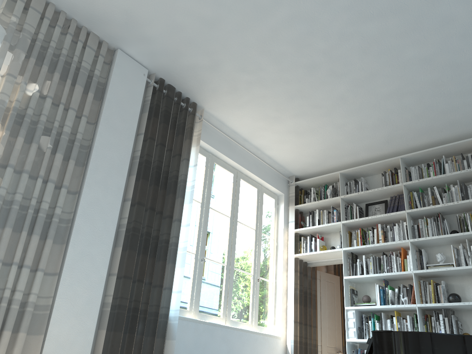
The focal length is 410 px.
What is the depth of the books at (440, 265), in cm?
466.1
